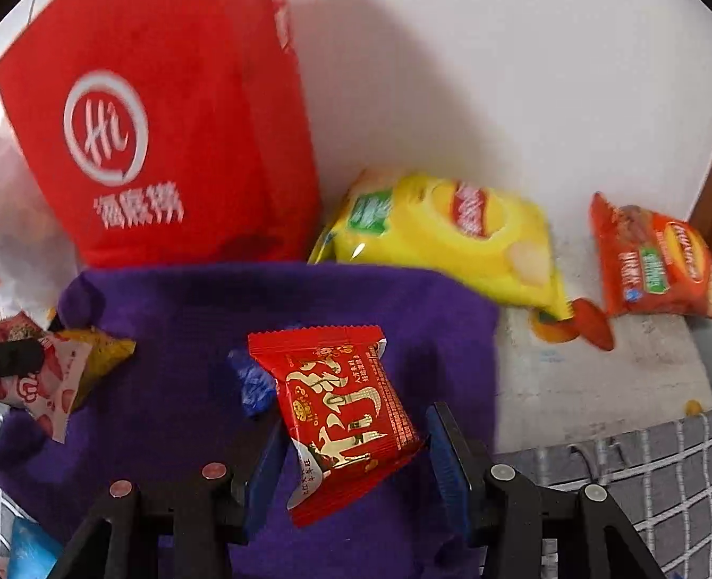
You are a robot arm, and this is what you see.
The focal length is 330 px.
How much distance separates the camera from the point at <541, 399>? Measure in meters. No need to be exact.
It's 0.17 meters away.
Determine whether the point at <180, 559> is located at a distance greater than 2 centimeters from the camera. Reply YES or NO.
YES
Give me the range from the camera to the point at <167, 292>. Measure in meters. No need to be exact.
Estimated at 0.23 meters.
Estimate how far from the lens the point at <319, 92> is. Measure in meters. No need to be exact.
About 0.24 meters.
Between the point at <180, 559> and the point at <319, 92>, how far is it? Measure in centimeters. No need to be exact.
Best guess: 30 centimeters.
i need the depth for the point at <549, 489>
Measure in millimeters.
Roughly 64 millimeters from the viewpoint.
